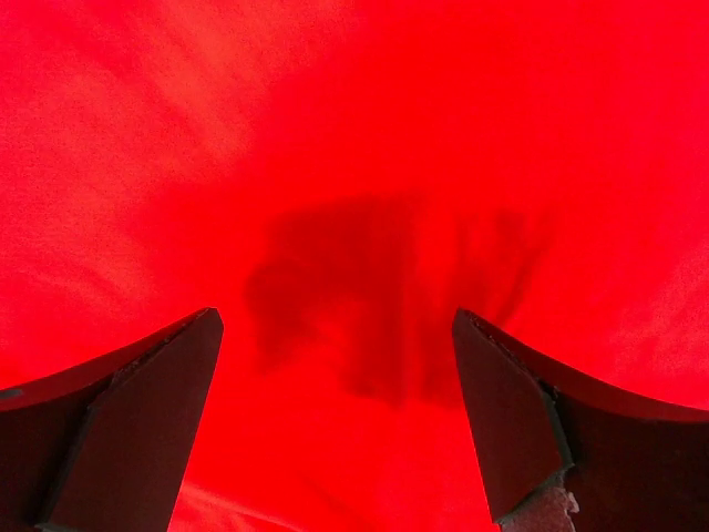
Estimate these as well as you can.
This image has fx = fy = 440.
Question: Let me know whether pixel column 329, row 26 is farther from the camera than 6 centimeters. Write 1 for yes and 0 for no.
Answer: 1

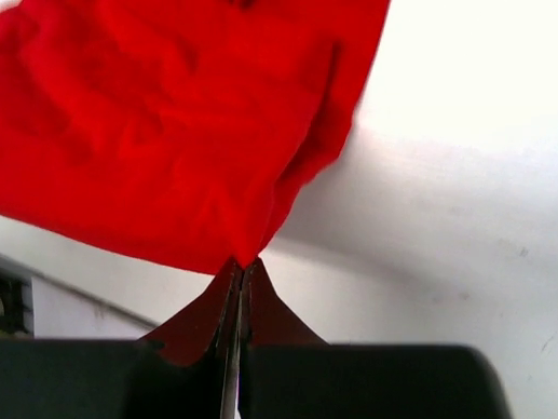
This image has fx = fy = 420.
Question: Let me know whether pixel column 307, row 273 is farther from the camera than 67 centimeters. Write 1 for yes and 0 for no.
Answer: 0

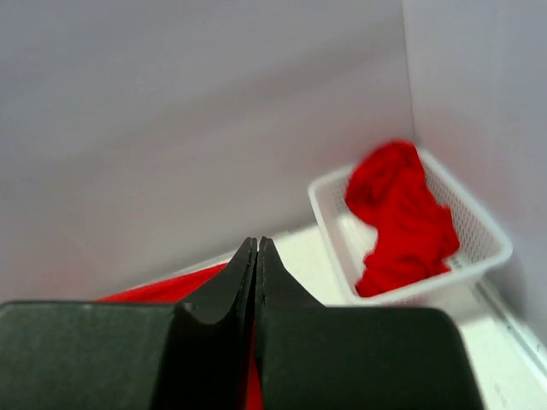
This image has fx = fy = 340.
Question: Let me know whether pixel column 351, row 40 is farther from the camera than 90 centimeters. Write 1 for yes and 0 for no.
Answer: 0

